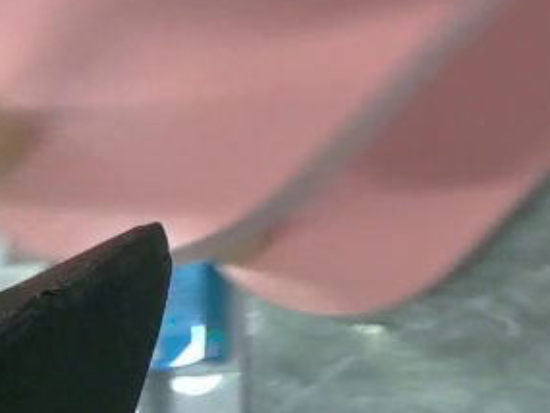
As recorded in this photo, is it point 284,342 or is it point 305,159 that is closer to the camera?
point 305,159

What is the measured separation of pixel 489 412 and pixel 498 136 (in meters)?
0.131

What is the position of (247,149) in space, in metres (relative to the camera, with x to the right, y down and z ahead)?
(-0.007, -0.016, 0.217)

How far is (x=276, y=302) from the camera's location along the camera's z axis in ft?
1.284

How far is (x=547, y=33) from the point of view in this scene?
35.2 centimetres

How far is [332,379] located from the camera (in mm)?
393

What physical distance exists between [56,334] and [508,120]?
0.942 ft

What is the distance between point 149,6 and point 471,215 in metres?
0.188

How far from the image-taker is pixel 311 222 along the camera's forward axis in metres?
0.391

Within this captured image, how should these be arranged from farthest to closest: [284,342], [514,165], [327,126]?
[284,342], [514,165], [327,126]

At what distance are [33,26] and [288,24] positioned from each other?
9.4cm

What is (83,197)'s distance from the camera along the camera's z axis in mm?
239

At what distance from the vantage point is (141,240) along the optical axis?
0.474 ft

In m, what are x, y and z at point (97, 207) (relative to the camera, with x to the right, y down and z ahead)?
(-0.051, 0.000, 0.236)

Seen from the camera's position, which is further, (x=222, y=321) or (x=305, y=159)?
(x=222, y=321)

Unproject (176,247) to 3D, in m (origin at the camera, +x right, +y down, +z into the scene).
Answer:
(-0.026, 0.011, 0.220)

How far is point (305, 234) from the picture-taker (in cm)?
39.1

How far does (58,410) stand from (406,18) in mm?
134

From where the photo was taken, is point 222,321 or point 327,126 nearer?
point 327,126

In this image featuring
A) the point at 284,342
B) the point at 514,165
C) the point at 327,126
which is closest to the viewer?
the point at 327,126

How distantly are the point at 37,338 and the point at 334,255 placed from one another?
28.2 cm

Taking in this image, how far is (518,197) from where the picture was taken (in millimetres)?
352

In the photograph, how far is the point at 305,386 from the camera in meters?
0.400
